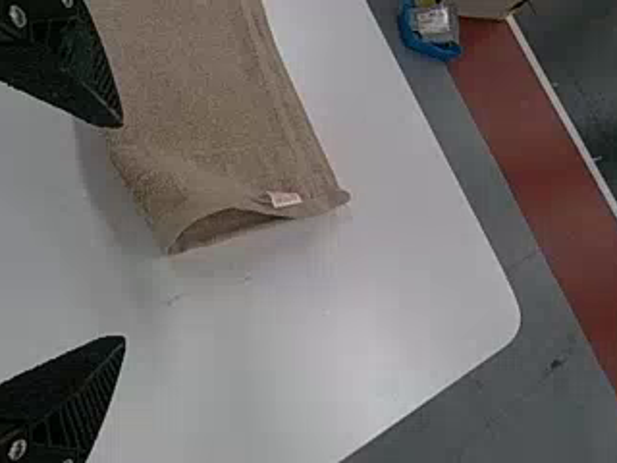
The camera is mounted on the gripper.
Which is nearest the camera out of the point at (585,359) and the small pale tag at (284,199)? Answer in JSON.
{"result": "small pale tag at (284,199)"}
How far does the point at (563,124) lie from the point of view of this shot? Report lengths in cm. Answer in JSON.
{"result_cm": 252.9}
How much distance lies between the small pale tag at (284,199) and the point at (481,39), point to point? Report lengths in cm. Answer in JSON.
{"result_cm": 253.5}
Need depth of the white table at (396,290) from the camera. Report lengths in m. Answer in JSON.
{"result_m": 0.356}
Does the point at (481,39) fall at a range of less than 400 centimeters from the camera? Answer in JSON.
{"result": true}
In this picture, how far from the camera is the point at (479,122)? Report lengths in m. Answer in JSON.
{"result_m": 2.064}
